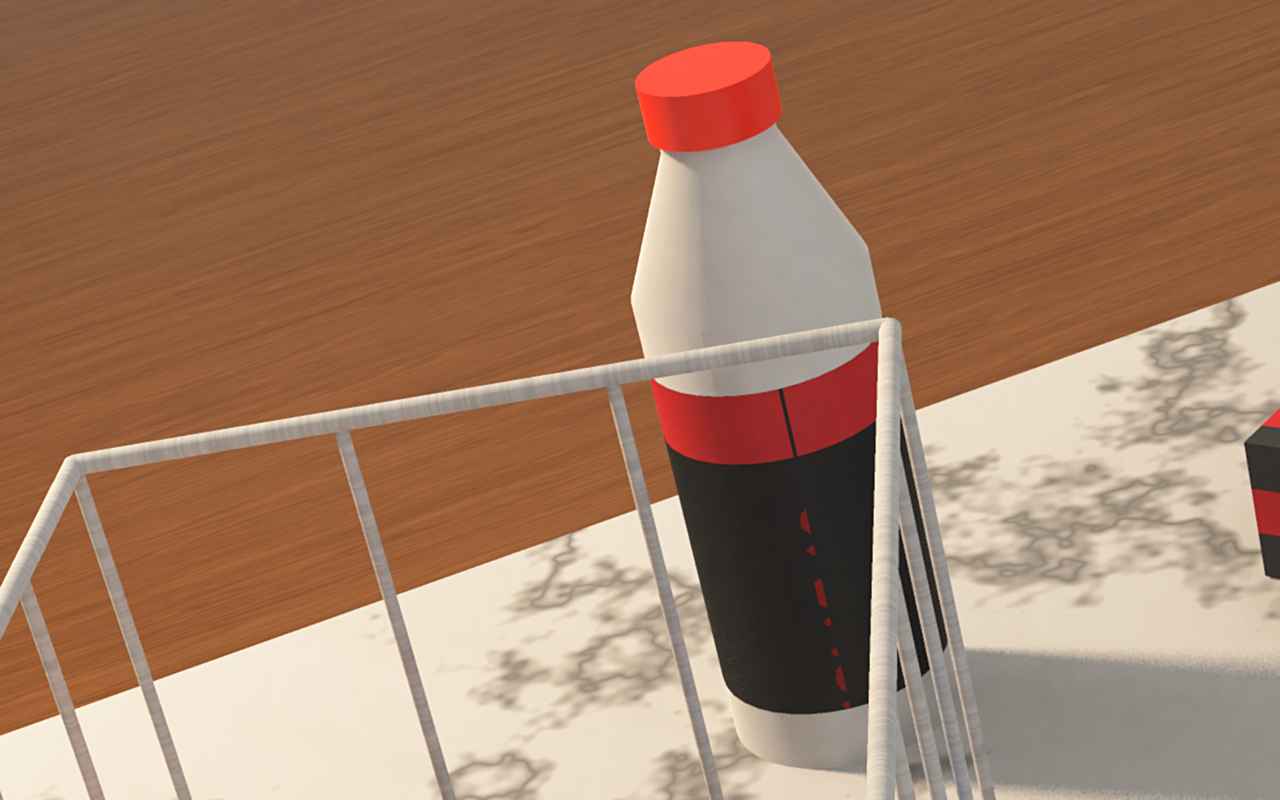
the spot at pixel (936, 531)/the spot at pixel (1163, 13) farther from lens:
The spot at pixel (1163, 13)
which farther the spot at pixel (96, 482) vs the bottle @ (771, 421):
The spot at pixel (96, 482)
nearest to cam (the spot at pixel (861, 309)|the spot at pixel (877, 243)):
The spot at pixel (861, 309)
